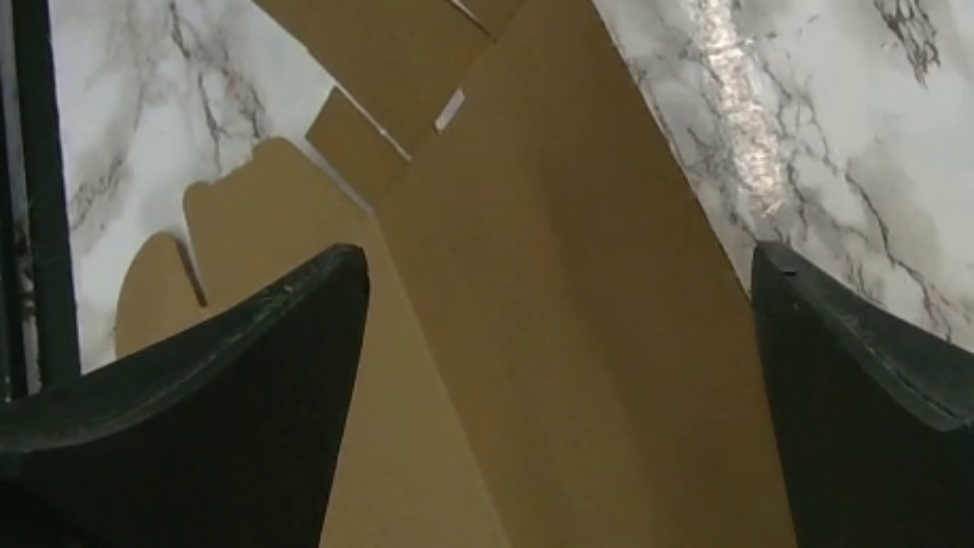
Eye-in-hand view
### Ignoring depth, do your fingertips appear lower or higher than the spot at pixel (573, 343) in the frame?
higher

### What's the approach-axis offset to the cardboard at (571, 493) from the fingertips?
0.8 centimeters

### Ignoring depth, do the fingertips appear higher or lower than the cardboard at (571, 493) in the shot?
higher

